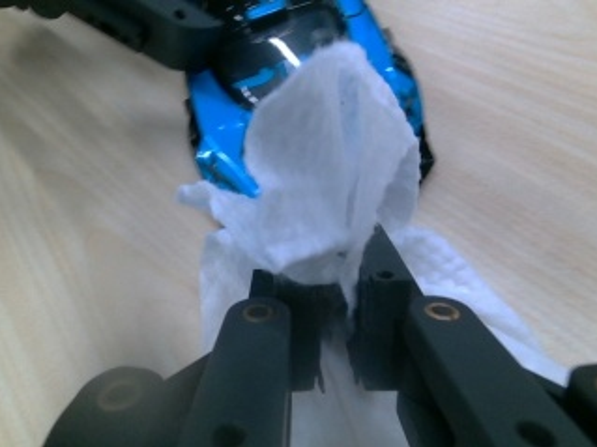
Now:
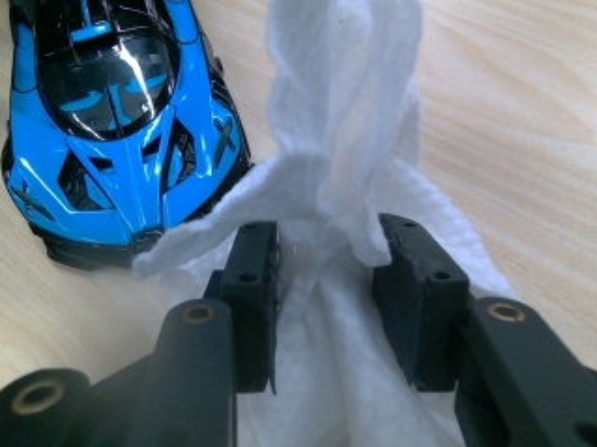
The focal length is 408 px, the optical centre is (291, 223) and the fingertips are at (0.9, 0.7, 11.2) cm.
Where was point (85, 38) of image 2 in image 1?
[258, 16]
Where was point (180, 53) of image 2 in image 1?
[346, 26]
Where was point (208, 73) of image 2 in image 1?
[381, 42]
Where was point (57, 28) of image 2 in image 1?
[227, 12]
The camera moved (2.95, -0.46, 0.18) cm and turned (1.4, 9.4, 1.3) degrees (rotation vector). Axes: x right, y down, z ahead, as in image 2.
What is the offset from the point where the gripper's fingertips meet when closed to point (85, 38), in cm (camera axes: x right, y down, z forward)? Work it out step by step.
Match in image 1: (258, 16)
Lens distortion: small
Without the rotation = (258, 16) rotated by (-1.4, -9.4, -1.3) degrees = (185, 24)
Shift in x = 185 − 85 = 100 px
Pixels from centre = 185 − 291 = -106 px
Depth = (focal length × move right − pixels from centre × move ahead) / shift = (408 × 2.95 − (-106) × 0.18) / 100 = (1203.6 − (-19.08)) / 100 = 1222.68 / 100 = 12.2 cm
Right of the camera = (x − centre x) × depth / focal length = (85 − 291) × 12.2 / 408 = -6.2 cm
Down from the camera = (y − centre y) × depth / focal length = (38 − 223) × 12.2 / 408 = -5.5 cm
From the fingertips = (right, down, depth) − fingertips = (-6.2, -5.5, 12.2) − (0.9, 0.7, 11.2) = (-7.1, -6.2, 1.0) cm
Would closing now pinch that exact spot? no
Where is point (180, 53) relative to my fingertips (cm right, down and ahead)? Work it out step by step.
Match in image 1: (346, 26)
Lens distortion: small
Without the rotation = (346, 26) rotated by (-1.4, -9.4, -1.3) degrees = (274, 39)
Shift in x = 274 − 180 = 94 px
Pixels from centre = 274 − 291 = -17 px
Depth = (focal length × move right − pixels from centre × move ahead) / shift = (408 × 2.95 − (-17) × 0.18) / 94 = (1203.6 − (-3.06)) / 94 = 1206.66 / 94 = 12.8 cm
Right of the camera = (x − centre x) × depth / focal length = (180 − 291) × 12.8 / 408 = -3.5 cm
Down from the camera = (y − centre y) × depth / focal length = (53 − 223) × 12.8 / 408 = -5.3 cm
From the fingertips = (right, down, depth) − fingertips = (-3.5, -5.3, 12.8) − (0.9, 0.7, 11.2) = (-4.4, -6.0, 1.6) cm
Would closing now pinch that exact spot? no
